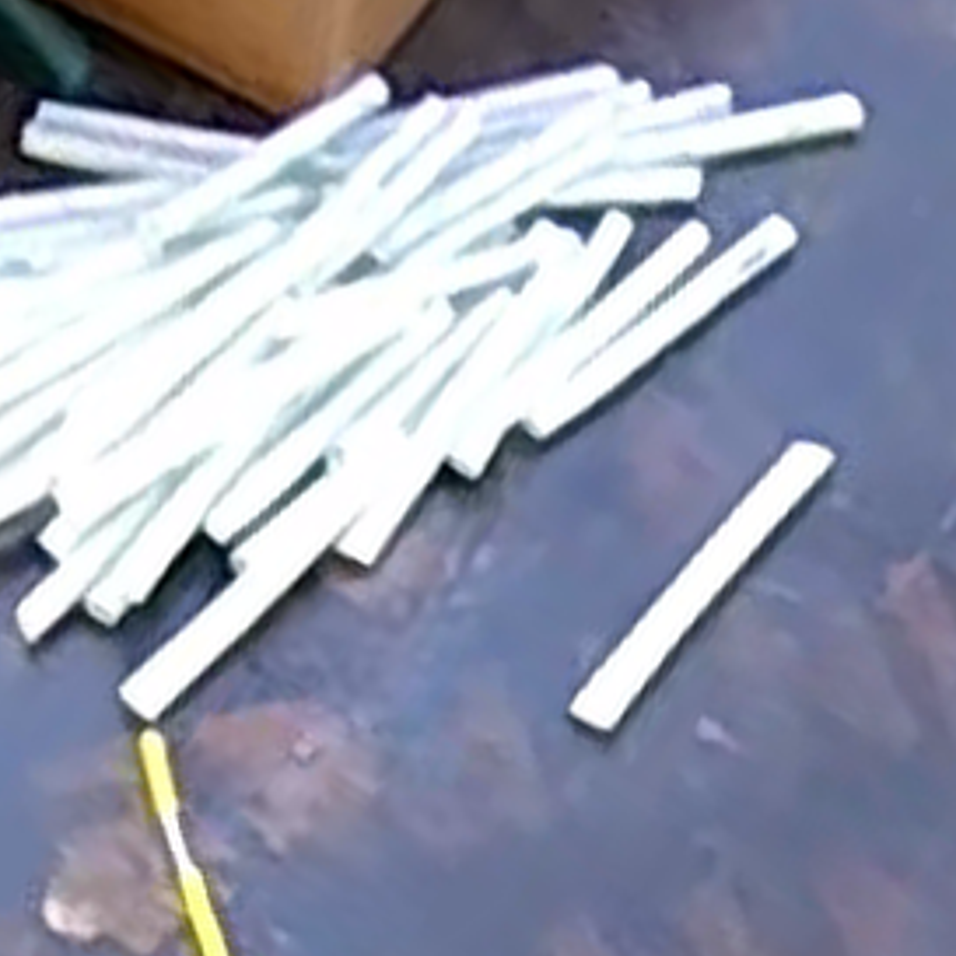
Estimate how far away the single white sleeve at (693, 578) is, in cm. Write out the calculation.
Edges: (821, 443), (580, 728)
Physical size: about 6.0 cm
Size in pixels = sqrt((821 - 580)^2 + (728 - 443)^2) = 373 px
Focal length: about 2700 px
Distance = focal length * physical size / size in pixels = 2700 * 6.0 / 373 = 43.4 cm
